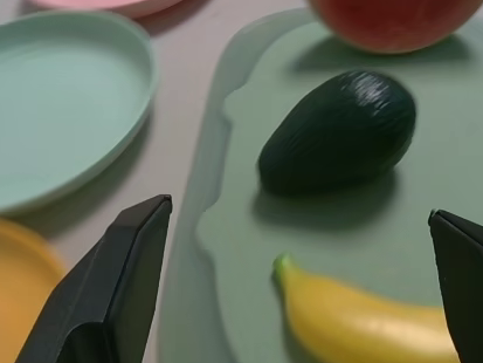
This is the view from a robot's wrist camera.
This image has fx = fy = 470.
If this were one lens of a stereo pair, which would show the larger disparity between left and right images: the banana or the watermelon wedge?
Options: the banana | the watermelon wedge
the banana
Suppose the picture is shown in a mirror. Does the pale mint green plate near column 481, row 161 then appear on the left?
Options: yes | no
yes
If a cord tied at the lens exactly reached the watermelon wedge, would it be too short for the banana?
Options: no | yes
no
Which vertical line of a 3x3 composition grid lies closer to the banana: left or right?
Options: left | right
right
